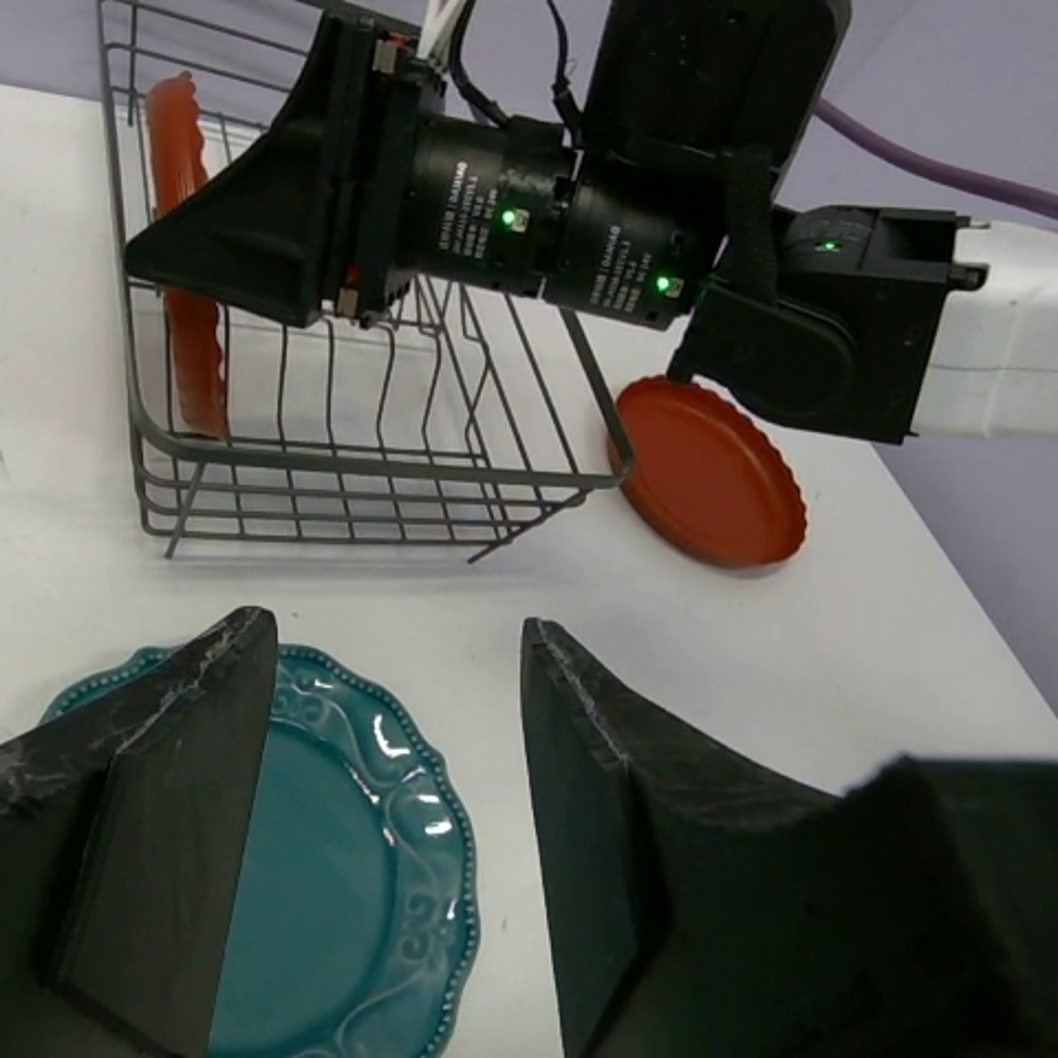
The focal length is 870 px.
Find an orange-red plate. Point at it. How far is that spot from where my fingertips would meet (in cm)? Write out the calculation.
Where the fingertips would meet: at (392, 634), depth ≈ 14.9 cm
Orange-red plate: at (708, 474), depth ≈ 65.5 cm
Ahead = object depth - fingertip depth = 65.5 - 14.9 = 50.6 cm
Right of the fingertips ≈ 21.9 cm
Down from the fingertips ≈ -6.4 cm
Total distance = √(ahead² + right² + down²) = √(50.6² + 21.9² + (-6.4)²) = 55.5 cm
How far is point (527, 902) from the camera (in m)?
0.409
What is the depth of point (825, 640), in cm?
61.1
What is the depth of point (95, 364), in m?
0.475
